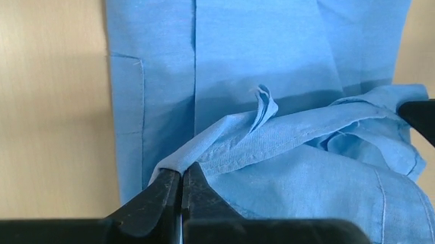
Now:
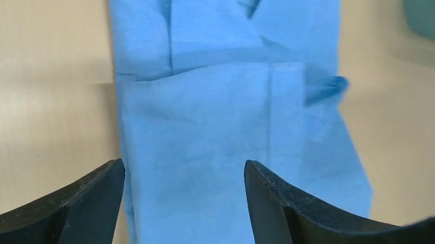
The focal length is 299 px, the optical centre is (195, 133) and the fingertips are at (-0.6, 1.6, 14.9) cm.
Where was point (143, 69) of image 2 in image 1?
[155, 53]
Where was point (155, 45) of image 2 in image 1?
[173, 13]
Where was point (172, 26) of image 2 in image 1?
out of view
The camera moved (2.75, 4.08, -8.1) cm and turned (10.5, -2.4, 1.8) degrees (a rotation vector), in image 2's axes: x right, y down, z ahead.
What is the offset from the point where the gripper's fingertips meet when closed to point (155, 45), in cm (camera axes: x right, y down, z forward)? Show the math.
Match in image 1: (173, 13)
Lens distortion: small
Without the rotation = (173, 13) rotated by (-10.5, 2.4, -1.8) degrees = (184, 74)
Disparity in x = 184 − 155 = 29 px
Pixels from centre = 184 − 195 = -11 px
Depth = (focal length × move right − pixels from centre × move ahead) / disparity = (299 × 2.75 − (-11) × (-8.1)) / 29 = (822.25 − 89.1) / 29 = 733.15 / 29 = 25.3 cm
Right of the camera = (x − centre x) × depth / focal length = (155 − 195) × 25.3 / 299 = -3.4 cm
Down from the camera = (y − centre y) × depth / focal length = (45 − 133) × 25.3 / 299 = -7.4 cm
Offset = (right, down, depth) − fingertips = (-3.4, -7.4, 25.3) − (-0.6, 1.6, 14.9) = (-2.8, -9.0, 10.4) cm
Between the fingers? no
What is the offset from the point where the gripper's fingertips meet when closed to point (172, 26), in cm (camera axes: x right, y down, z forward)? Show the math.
Match in image 1: out of view, so can't triangulate
Depth by eye ≈ 26.5 cm
Right of the camera = (x − centre x) × depth / focal length = (172 − 195) × 26.5 / 299 = -2.0 cm
Down from the camera = (y − centre y) × depth / focal length = (26 − 133) × 26.5 / 299 = -9.5 cm
Offset = (right, down, depth) − fingertips = (-2.0, -9.5, 26.5) − (-0.6, 1.6, 14.9) = (-1.4, -11.1, 11.6) cm
Between the fingers? no
